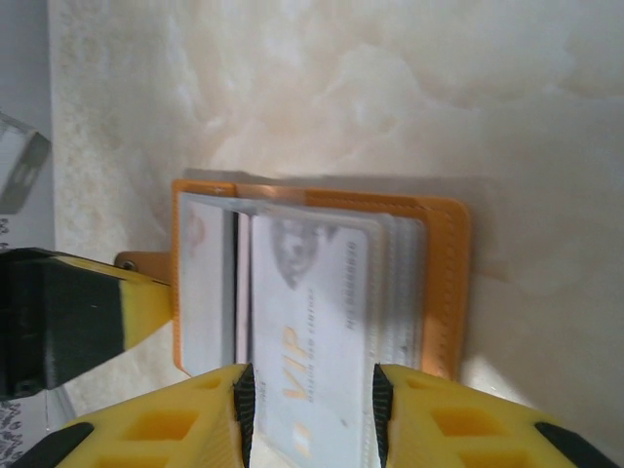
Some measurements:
Estimate depth: the card at pixel 312,332. Roughly is fine. Reply in plain English.
The card at pixel 312,332 sits 0.12m from the camera.
Is pixel 488,284 out past 0.2m from the camera?
No
Of the two, pixel 535,372 and pixel 159,67, which is closest to the camera? Reply in plain English.
In this photo, of pixel 535,372 and pixel 159,67, the one closer to the camera is pixel 535,372.
What depth would a depth sensor at the camera report for pixel 383,101? Roughly is fine. Reply in plain English.
In camera coordinates, pixel 383,101 has a depth of 0.11m.
Give the depth of pixel 492,429 relative to the camera. Roughly is fine. Reply in plain English.
The distance from the camera to pixel 492,429 is 0.07m.
